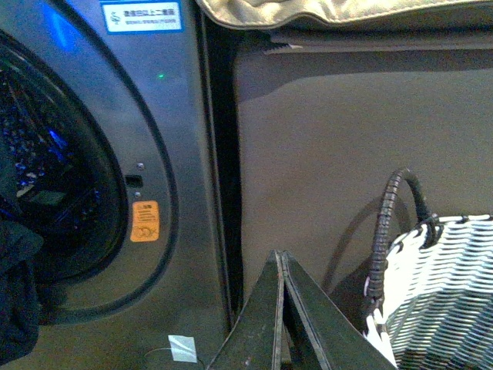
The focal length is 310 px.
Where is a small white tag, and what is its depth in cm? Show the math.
Location: (182, 346)
Endpoints: (170, 348), (195, 348)
Span in pixels = 195 - 170 = 25 px
True span ≈ 4.2 cm
Depth = focal length · true span / span in pixels = 310 · 4.2 / 25 = 52.1 cm
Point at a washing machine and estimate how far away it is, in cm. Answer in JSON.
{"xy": [176, 154], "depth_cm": 31.9}
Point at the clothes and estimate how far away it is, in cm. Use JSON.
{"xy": [15, 307], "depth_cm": 38.9}
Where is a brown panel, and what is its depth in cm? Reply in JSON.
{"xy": [323, 138], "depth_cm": 31.3}
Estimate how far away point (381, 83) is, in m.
0.282
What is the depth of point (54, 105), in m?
0.310
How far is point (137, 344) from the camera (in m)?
0.504
